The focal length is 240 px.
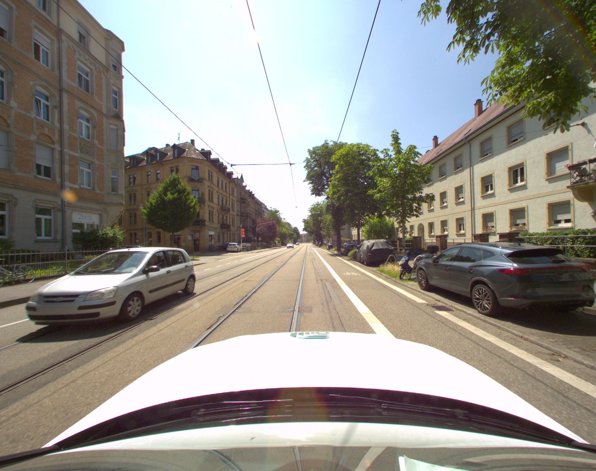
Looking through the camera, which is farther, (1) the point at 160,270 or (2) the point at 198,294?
(2) the point at 198,294

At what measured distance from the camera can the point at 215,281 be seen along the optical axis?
33.0 ft

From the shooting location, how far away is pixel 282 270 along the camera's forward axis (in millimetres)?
13293

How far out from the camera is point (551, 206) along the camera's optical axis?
1414 cm

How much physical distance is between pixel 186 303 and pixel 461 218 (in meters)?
24.7

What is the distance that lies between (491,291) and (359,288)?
12.4 ft

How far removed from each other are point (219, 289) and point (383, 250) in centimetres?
1045

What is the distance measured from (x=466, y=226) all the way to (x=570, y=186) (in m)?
9.89

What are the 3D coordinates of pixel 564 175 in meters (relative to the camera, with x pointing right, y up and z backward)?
(15.08, 3.36, -13.22)

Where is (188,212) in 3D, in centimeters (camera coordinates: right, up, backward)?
(-1182, 247, -2664)

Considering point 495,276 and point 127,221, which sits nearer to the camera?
point 495,276

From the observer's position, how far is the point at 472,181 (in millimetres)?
20876

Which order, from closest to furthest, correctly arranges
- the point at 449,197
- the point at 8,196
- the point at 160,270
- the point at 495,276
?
the point at 495,276
the point at 160,270
the point at 8,196
the point at 449,197

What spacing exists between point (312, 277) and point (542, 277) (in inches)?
288

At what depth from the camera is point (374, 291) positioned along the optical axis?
7597mm

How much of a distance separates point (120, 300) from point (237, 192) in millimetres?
59157

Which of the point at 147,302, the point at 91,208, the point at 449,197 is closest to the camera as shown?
the point at 147,302

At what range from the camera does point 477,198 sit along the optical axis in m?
20.3

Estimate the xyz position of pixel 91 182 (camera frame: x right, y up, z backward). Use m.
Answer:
(-16.73, 4.25, -20.36)

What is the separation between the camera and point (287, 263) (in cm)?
1792

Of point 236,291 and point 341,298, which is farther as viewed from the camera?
point 236,291

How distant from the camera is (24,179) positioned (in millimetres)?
15639

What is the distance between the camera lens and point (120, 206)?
72.5 feet
